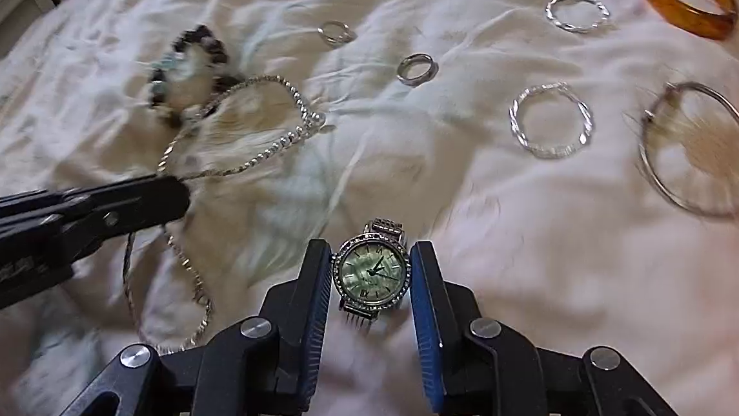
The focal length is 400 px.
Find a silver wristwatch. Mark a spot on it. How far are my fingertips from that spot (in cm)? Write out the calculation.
Where the fingertips would meet: pixel (373, 260), depth ~ 12.9 cm
Silver wristwatch: pixel (368, 268), depth ~ 11.5 cm
Forward = object depth - fingertip depth = 11.5 - 12.9 = -1.4 cm
Right of the fingertips ~ -0.1 cm
Down from the fingertips ~ -0.1 cm
Straight-line distance = sqrt(forward**2 + right**2 + down**2) = sqrt((-1.4)**2 + (-0.1)**2 + (-0.1)**2) = 1.4 cm
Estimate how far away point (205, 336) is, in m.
0.141
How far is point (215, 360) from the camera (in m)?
0.066
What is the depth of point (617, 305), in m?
0.110
